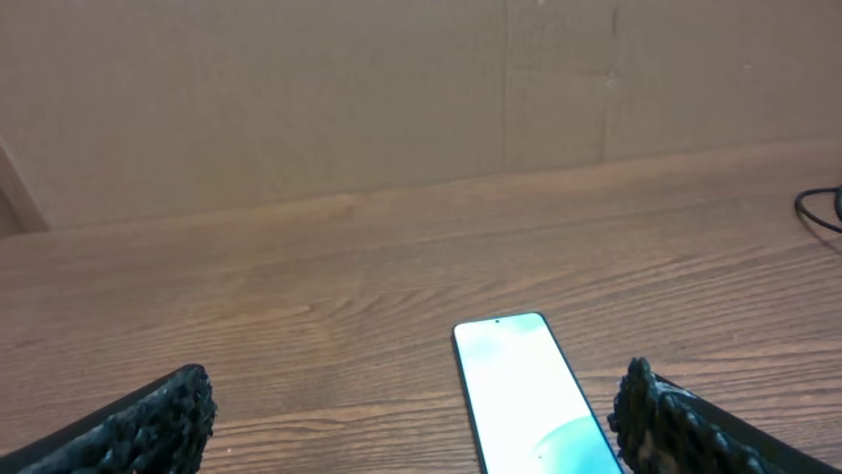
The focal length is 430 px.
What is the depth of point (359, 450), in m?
0.268
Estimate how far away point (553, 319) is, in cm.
35.4
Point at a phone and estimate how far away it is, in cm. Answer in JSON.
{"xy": [540, 435], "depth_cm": 25.7}
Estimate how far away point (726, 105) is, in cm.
61.0
